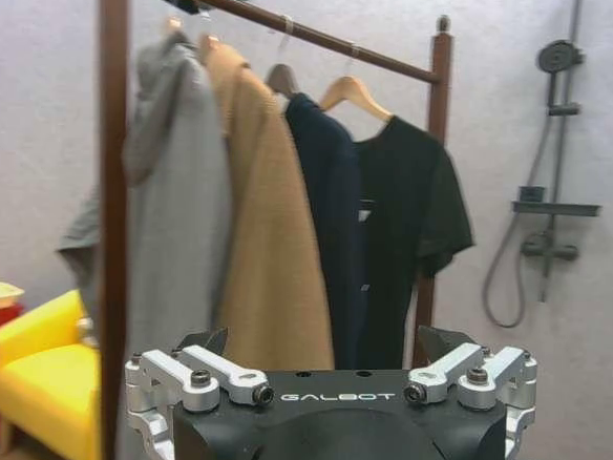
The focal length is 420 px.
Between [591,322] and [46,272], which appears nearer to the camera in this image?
[591,322]

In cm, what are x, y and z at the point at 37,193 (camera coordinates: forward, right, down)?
(190.0, -124.8, -16.8)

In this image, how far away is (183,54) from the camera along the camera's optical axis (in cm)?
50.3

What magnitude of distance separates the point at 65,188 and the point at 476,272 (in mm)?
1957

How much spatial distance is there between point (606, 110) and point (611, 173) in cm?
23.2

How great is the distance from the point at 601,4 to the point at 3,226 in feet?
8.38

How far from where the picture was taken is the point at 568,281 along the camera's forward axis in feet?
5.25

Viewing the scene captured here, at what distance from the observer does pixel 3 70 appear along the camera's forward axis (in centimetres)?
175.9

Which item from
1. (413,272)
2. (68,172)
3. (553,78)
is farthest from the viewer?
(68,172)

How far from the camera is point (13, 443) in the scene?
166.6 centimetres

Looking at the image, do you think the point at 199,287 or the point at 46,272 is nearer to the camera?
the point at 199,287

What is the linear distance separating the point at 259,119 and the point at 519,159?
150.4cm

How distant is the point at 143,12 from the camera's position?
2.30 metres

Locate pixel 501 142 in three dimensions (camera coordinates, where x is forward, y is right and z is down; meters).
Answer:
(1.712, 0.801, -0.360)

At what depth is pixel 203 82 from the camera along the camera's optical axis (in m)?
0.45

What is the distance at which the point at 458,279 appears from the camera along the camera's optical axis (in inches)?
71.26

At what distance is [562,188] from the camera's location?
1.60 meters
